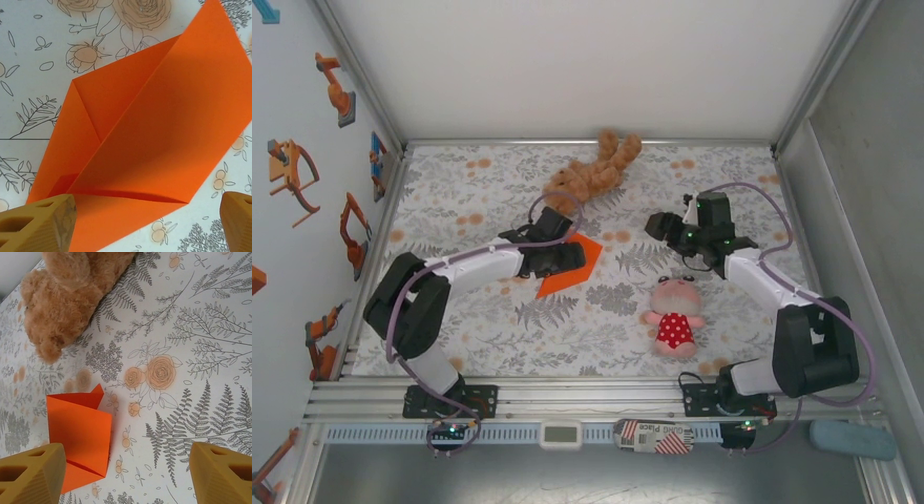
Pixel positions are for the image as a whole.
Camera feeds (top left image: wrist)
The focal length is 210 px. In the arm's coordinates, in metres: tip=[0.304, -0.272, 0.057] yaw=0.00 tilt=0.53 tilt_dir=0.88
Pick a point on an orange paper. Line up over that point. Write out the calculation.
Orange paper: pixel (156, 131)
Going straight down, the gripper lands at: (132, 185)
Gap right in the image ≈ 0.011 m
Gap up in the image ≈ 0.031 m
Image right, in the arm's axes = (cos(yaw), sin(yaw)) = (cos(0.00), sin(0.00)) = (1.000, 0.000)
Image up, in the arm's axes = (-sin(yaw), cos(yaw)) = (0.000, 1.000)
Move = gap right × image right + gap up × image up = 0.011 × (1.000, 0.000) + 0.031 × (0.000, 1.000) = (0.011, 0.031) m
Goal = tip + move = (0.304, -0.272) + (0.011, 0.031) = (0.315, -0.241) m
Length of the move = √(0.011² + 0.031²) = 0.033 m
Lined up before moving (within 0.02 m)? 0.033 ≥ 0.02, so no
